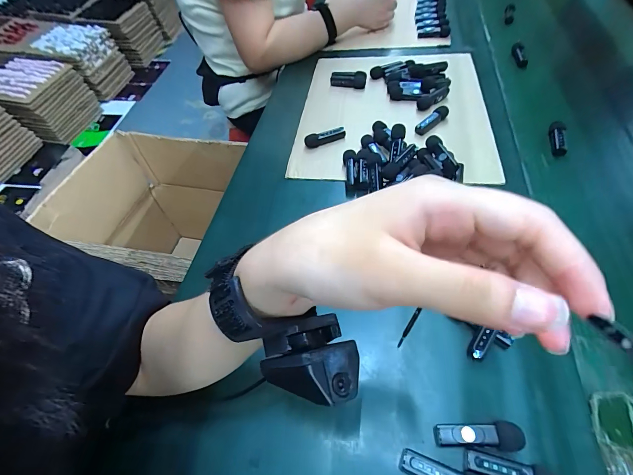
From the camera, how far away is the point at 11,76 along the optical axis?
1757mm

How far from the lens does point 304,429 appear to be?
280mm

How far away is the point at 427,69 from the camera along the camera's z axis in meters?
0.540

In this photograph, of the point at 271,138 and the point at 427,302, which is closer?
the point at 427,302

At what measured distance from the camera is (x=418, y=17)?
701 millimetres

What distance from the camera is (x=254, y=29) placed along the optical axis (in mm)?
602

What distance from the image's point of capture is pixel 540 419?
0.266m

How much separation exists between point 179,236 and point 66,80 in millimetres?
1572

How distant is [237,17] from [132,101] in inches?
80.35

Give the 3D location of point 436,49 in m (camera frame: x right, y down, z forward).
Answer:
(0.239, -0.375, 0.628)

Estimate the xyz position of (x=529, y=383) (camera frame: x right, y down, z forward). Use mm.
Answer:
(189, 130, 280)

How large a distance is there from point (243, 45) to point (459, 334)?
2.196ft

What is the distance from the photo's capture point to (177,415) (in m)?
0.287

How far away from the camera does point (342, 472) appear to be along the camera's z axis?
260 millimetres

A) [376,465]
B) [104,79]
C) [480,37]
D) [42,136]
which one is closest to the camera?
[376,465]

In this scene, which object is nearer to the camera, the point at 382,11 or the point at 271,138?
the point at 271,138

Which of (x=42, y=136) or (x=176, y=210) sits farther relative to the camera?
(x=42, y=136)

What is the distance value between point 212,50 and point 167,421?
0.807 metres

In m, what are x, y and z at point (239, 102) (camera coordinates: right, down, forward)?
(-0.209, -0.364, 0.850)

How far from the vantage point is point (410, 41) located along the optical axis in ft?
2.147

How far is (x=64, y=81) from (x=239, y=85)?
165.3 centimetres

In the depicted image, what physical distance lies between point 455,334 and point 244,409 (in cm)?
20.8

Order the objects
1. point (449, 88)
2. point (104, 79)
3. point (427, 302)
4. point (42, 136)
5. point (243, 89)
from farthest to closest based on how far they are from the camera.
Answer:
point (104, 79) → point (42, 136) → point (243, 89) → point (449, 88) → point (427, 302)
